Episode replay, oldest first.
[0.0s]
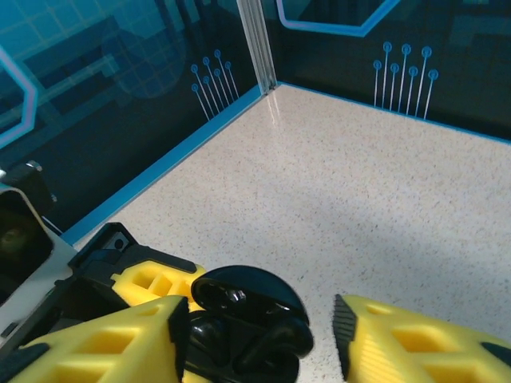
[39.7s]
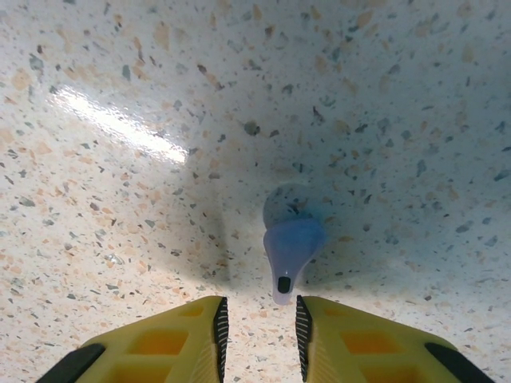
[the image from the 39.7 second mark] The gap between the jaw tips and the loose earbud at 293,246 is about 2.6 cm.
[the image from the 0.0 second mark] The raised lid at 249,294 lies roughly 2.4 cm from the fingertips.
